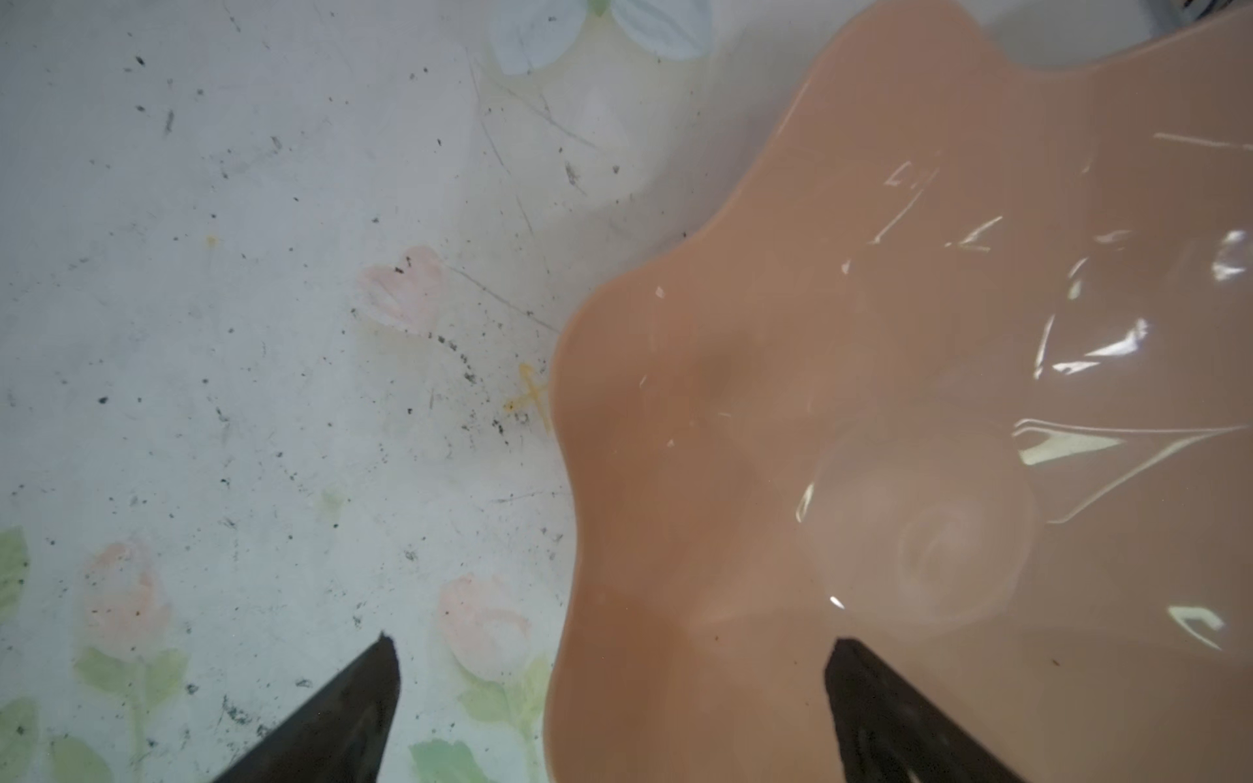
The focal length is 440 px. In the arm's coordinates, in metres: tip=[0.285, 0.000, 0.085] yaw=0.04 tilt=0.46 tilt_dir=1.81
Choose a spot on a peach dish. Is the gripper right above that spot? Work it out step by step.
Peach dish: pixel (882, 340)
Spot straight below the gripper: (636, 550)
Offset right in the image: about 0.085 m
Offset up in the image: about 0.073 m
Image right, in the arm's axes = (cos(yaw), sin(yaw)) = (cos(0.04), sin(0.04)) = (0.999, 0.040)
Image up, in the arm's axes = (-sin(yaw), cos(yaw)) = (-0.040, 0.999)
Move = offset right * image right + offset up * image up = 0.085 * (0.999, 0.040) + 0.073 * (-0.040, 0.999) = (0.082, 0.076) m
New position = tip + move = (0.285, 0.000) + (0.082, 0.076) = (0.367, 0.076) m
Length of the move = sqrt(0.082^2 + 0.076^2) = 0.112 m
Lined up (within 0.02 m)? 0.112 >= 0.02, so no
